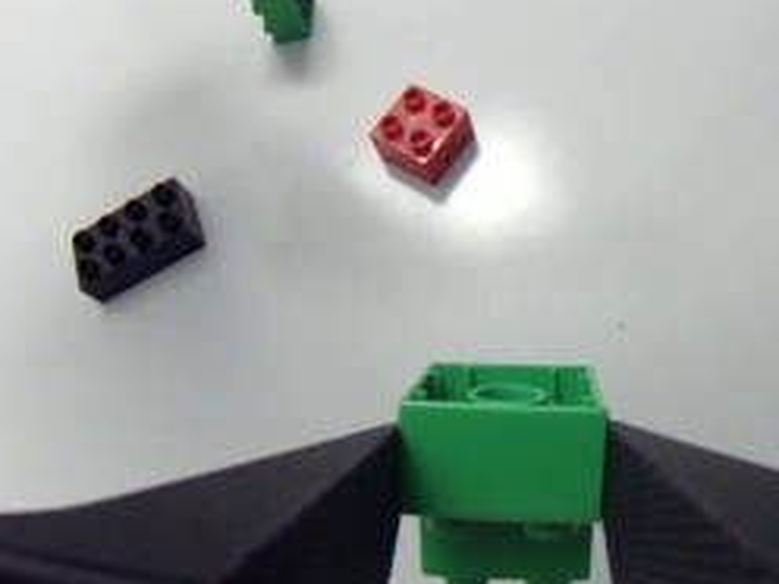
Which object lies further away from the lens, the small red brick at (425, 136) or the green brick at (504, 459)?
small red brick
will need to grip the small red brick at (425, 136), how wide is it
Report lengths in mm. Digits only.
39
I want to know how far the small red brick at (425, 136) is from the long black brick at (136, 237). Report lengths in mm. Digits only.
140
